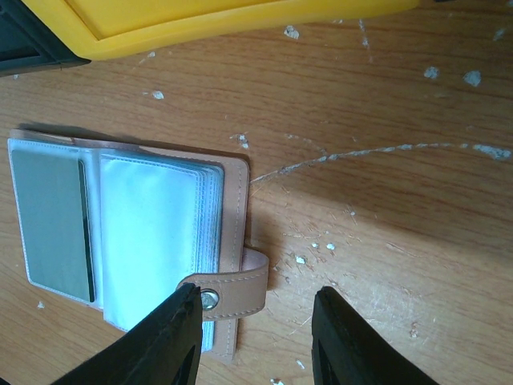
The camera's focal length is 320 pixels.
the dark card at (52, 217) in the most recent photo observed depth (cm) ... 17.8
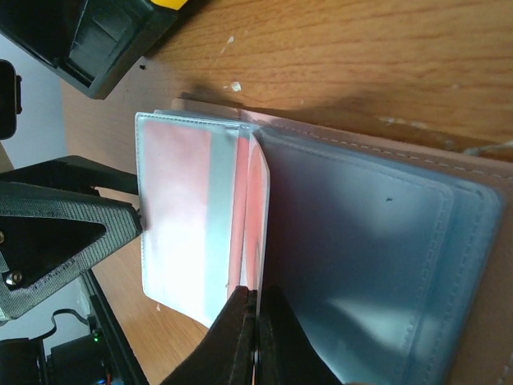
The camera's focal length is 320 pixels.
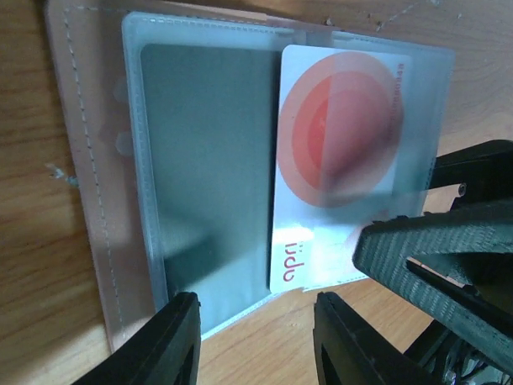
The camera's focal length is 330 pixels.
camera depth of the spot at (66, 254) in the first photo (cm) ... 18.0
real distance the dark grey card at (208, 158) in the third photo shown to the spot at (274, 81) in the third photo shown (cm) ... 3.2
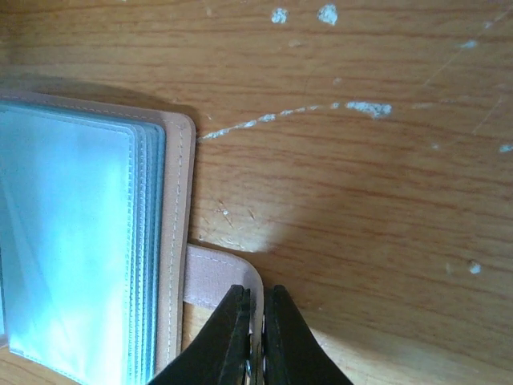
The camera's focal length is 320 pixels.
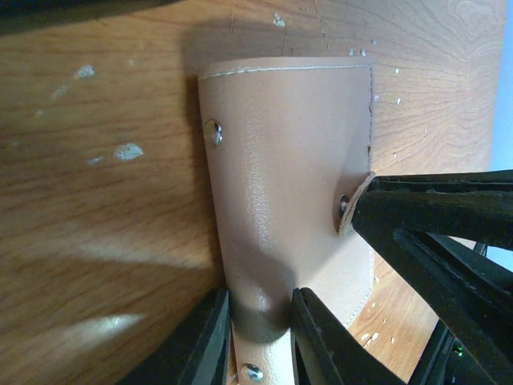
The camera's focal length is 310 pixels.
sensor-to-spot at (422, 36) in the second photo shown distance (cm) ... 6.9
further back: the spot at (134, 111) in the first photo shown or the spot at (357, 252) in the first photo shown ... spot at (134, 111) in the first photo shown
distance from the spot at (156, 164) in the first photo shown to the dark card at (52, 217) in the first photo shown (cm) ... 8.2
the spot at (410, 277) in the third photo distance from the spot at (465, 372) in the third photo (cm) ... 36.6
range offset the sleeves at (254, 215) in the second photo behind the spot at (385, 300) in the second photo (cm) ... 2.4
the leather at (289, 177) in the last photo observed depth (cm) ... 8.7
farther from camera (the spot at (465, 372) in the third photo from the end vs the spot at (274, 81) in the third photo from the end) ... spot at (465, 372) in the third photo from the end
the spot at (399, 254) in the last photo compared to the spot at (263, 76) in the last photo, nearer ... spot at (263, 76) in the last photo
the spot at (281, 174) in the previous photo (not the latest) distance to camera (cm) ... 8.9
